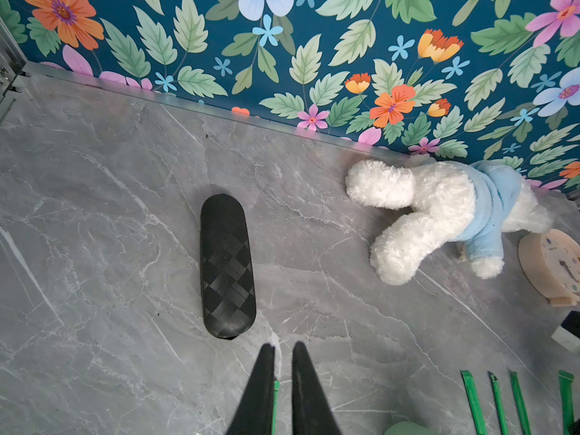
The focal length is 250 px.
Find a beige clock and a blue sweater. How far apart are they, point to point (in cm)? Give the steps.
Beige clock: pixel (552, 257), depth ≈ 46.1 cm
Blue sweater: pixel (495, 179), depth ≈ 36.5 cm
Offset across the image ≈ 22.4 cm
Depth offset = 46.1 - 36.5 = 9.6 cm
Distance = √(offset across the image² + depth offset²) = √(22.4² + 9.6²) = 24.4 cm
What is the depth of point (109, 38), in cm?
33.8
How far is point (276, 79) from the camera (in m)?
0.384
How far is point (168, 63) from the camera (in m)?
0.366
